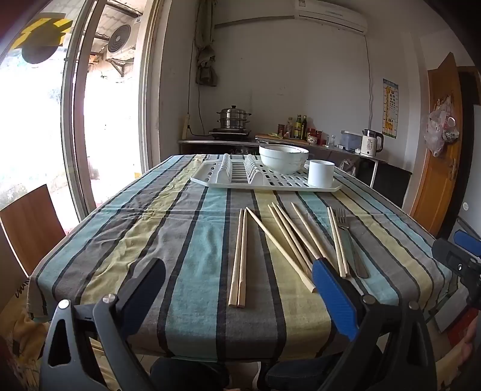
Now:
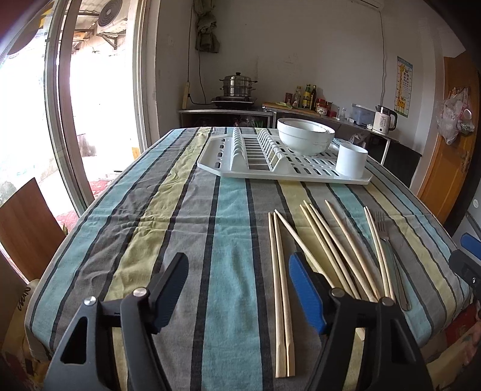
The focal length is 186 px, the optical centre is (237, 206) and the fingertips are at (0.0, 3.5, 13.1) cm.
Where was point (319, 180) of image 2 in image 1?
[289, 189]
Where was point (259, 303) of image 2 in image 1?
[223, 258]
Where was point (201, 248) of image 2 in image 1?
[186, 227]
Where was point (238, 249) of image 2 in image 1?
[213, 228]
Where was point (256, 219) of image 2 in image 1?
[231, 212]
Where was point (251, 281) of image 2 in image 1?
[219, 246]
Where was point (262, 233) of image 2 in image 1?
[233, 220]
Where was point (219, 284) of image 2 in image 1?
[196, 246]
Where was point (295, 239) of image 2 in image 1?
[259, 225]
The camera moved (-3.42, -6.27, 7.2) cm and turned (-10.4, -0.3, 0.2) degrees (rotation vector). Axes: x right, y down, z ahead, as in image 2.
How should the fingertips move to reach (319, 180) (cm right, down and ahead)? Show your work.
Same point in image 1: (289, 189)
Lens distortion: too large to triangulate
Depth by eye ~ 31.1 cm
Right of the camera ~ 14.8 cm
Down from the camera ~ -4.8 cm
Offset = (right, down, depth) - fingertips = (14.8, -4.8, 31.1) - (0.0, 3.5, 13.1) = (14.8, -8.3, 18.0) cm
Between the fingers? no
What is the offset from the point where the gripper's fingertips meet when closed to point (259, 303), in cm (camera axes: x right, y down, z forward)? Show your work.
Same point in image 1: (223, 258)
Lens distortion: too large to triangulate
Depth by eye ~ 14.5 cm
Right of the camera ~ 1.9 cm
Down from the camera ~ 8.4 cm
Offset = (right, down, depth) - fingertips = (1.9, 8.4, 14.5) - (0.0, 3.5, 13.1) = (1.9, 4.9, 1.4) cm
Between the fingers? no
